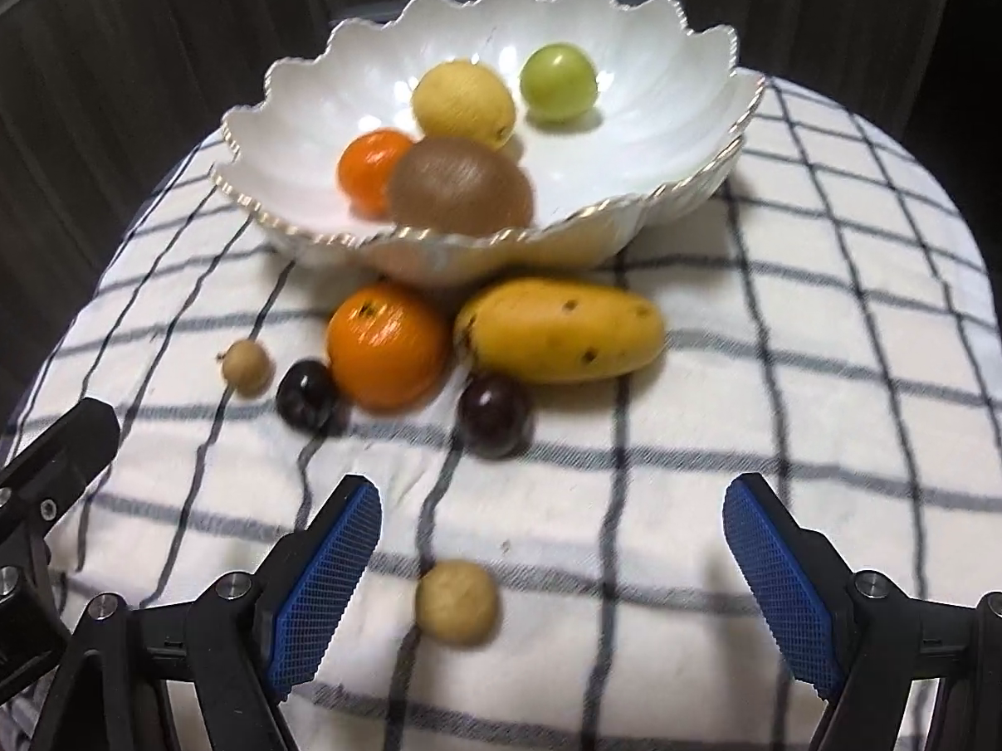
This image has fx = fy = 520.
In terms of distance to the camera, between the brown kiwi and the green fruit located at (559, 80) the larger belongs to the green fruit.
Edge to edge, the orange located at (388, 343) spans 47 mm.
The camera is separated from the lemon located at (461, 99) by 239 mm.
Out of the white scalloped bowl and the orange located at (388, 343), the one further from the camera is the white scalloped bowl.
